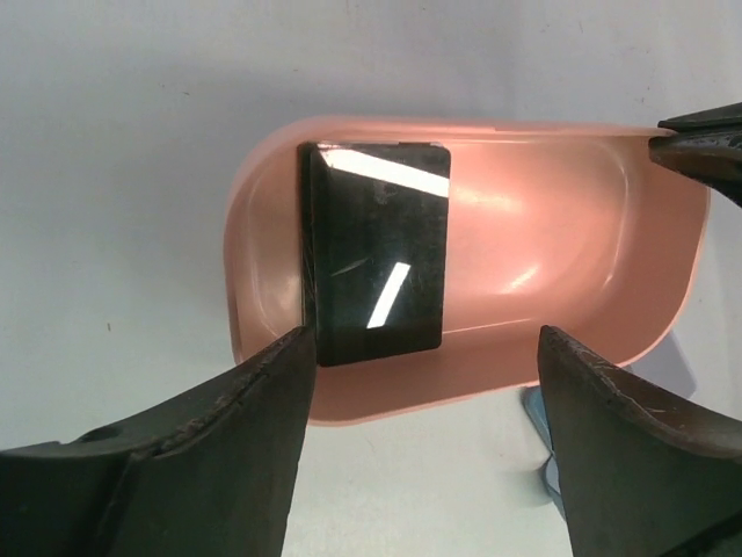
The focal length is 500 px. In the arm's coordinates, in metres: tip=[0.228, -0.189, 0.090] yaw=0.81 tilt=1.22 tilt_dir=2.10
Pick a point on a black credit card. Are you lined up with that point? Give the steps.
Black credit card: at (372, 185)
Going straight down, the gripper lands at: (343, 354)
Gap right in the image ≈ -0.007 m (as if seen from straight overhead; perspective puts the point's pixel right of the landing spot)
Gap up in the image ≈ 0.055 m
Image right, in the arm's axes = (cos(yaw), sin(yaw)) = (cos(0.81), sin(0.81)) = (0.689, 0.724)
Image up, in the arm's axes = (-sin(yaw), cos(yaw)) = (-0.724, 0.689)
Move = gap right * image right + gap up * image up = -0.007 * (0.689, 0.724) + 0.055 * (-0.724, 0.689) = (-0.045, 0.033) m
Goal = tip + move = (0.228, -0.189) + (-0.045, 0.033) = (0.183, -0.156) m
Distance to move = sqrt((-0.045)^2 + 0.033^2) = 0.056 m
Lined up (within 0.02 m)? 0.056 >= 0.02, so no
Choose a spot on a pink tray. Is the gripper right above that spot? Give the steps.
Pink tray: at (577, 221)
Going straight down, the gripper lands at: (343, 354)
Gap right in the image ≈ 0.091 m
Gap up in the image ≈ 0.060 m
Image right, in the arm's axes = (cos(yaw), sin(yaw)) = (cos(0.81), sin(0.81)) = (0.689, 0.724)
Image up, in the arm's axes = (-sin(yaw), cos(yaw)) = (-0.724, 0.689)
Move = gap right * image right + gap up * image up = 0.091 * (0.689, 0.724) + 0.060 * (-0.724, 0.689) = (0.019, 0.107) m
Goal = tip + move = (0.228, -0.189) + (0.019, 0.107) = (0.247, -0.082) m
Distance to move = sqrt(0.019^2 + 0.107^2) = 0.109 m
Lined up (within 0.02 m)? 0.109 >= 0.02, so no
